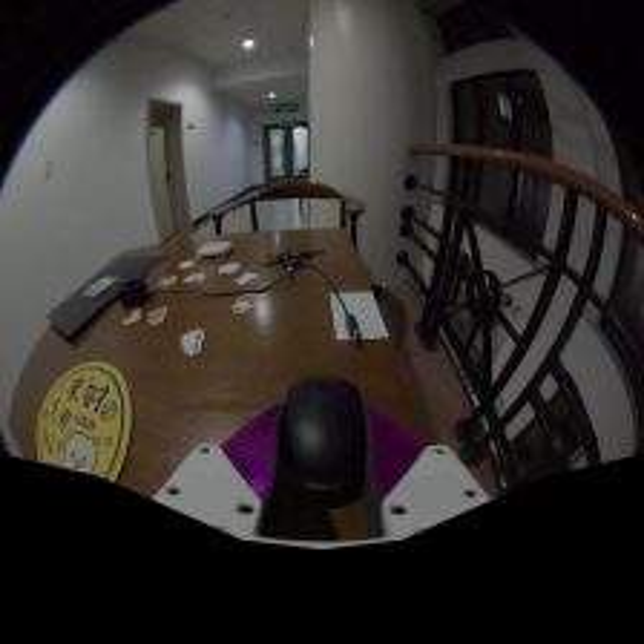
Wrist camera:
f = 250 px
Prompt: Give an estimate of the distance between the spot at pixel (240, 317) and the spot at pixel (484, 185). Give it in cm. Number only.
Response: 478.1

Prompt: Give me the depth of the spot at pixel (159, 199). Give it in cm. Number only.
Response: 256.8

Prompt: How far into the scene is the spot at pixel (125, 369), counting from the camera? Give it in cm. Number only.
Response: 22.8

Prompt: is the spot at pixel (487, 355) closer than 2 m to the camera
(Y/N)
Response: Y

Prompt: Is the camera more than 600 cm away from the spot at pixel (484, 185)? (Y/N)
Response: N

